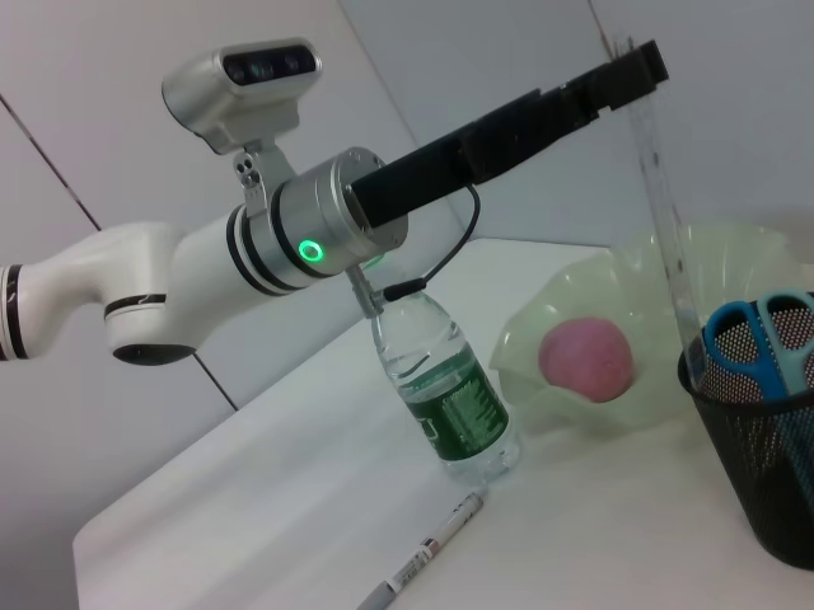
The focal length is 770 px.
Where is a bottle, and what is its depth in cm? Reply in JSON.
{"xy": [434, 369], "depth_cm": 50.8}
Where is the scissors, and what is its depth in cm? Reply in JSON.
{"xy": [781, 380], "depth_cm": 36.6}
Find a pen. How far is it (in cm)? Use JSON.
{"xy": [464, 511], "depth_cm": 51.9}
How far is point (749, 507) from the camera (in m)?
0.37
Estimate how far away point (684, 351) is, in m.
0.37
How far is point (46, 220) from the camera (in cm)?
81.0
